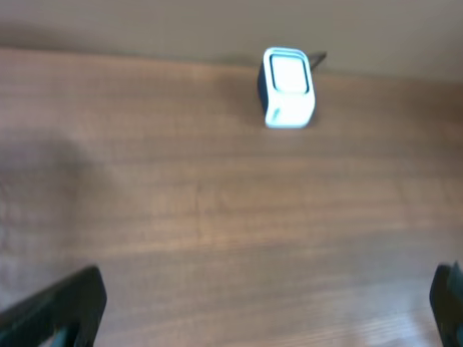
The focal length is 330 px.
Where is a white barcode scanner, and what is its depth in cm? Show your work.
Location: (285, 82)
Edges: (286, 48), (286, 127)
Size in the image = 127 - 48 = 79 px
Actual size ~ 14.5 cm
Distance from the camera = focal length * actual size / size in the image = 330 * 14.5 / 79 = 60.6 cm
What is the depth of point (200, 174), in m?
0.516
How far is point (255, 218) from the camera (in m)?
0.498
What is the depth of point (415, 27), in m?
0.689
